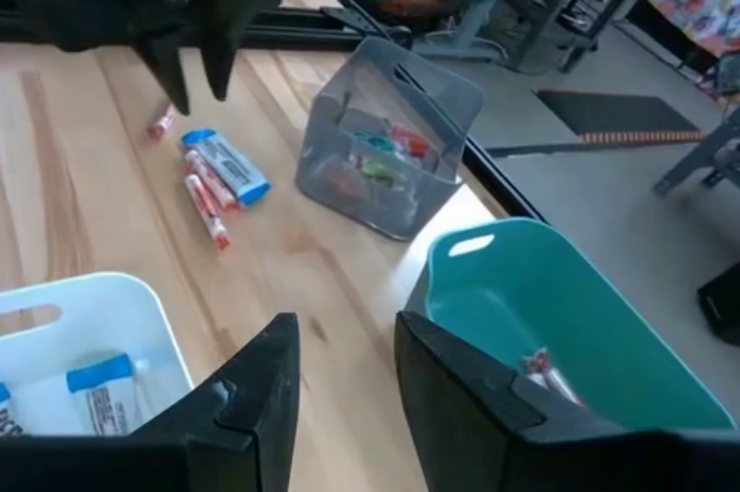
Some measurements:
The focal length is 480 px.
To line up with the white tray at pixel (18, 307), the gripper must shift left.
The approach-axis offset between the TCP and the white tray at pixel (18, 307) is 9.7 centimeters.
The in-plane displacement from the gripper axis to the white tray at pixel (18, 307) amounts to 14.4 centimeters left and 4.3 centimeters down.
